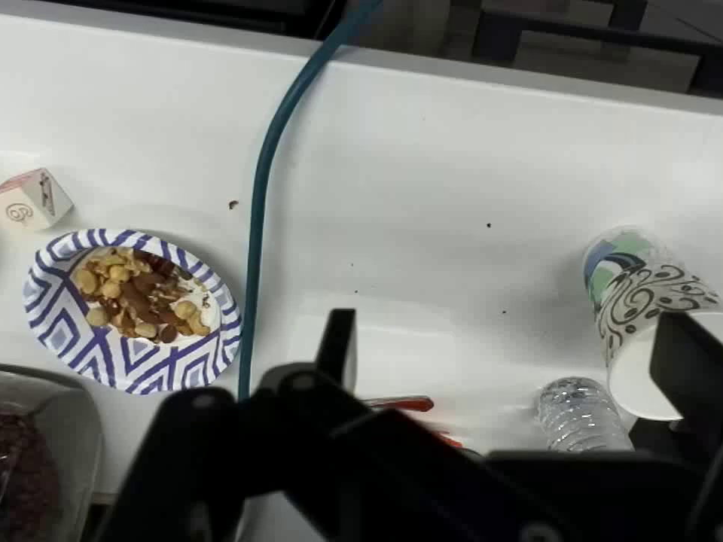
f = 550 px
Let me know the depth of the blue-green hose seen at (264, 180).
Options: 36.2 cm | 20.0 cm
36.2 cm
What's the camera depth reading for point (590, 400)?
Options: 31.4 cm | 45.6 cm | 66.0 cm | 21.7 cm
45.6 cm
Okay, point (136, 473) versus point (68, 236): which one's closer to the camera?
Options: point (136, 473) | point (68, 236)
point (136, 473)
I'd like the distance from the camera to point (512, 281).
Options: 9.1 cm | 24.8 cm | 40.9 cm | 15.0 cm
40.9 cm
Find the depth of point (56, 95).
Options: 16.6 cm | 35.1 cm
35.1 cm
